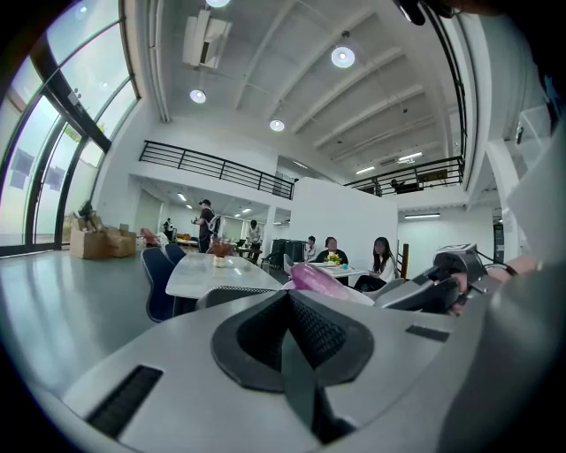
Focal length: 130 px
Between the spot at pixel (188, 132) and the eggplant near (311, 278), the greater distance from the camera belongs to the spot at pixel (188, 132).
Between the spot at pixel (309, 115) and the spot at pixel (370, 234), the greater distance from the camera belongs to the spot at pixel (309, 115).
Between the spot at pixel (339, 190) and the spot at pixel (321, 278), the greater distance from the camera belongs to the spot at pixel (339, 190).
The estimated distance from the eggplant near (311, 278) to the spot at pixel (370, 234) is ten feet.
From the viewpoint of this photo, the spot at pixel (174, 189) is fourteen feet away.
By my estimate, the spot at pixel (234, 145) is fifteen feet from the camera.
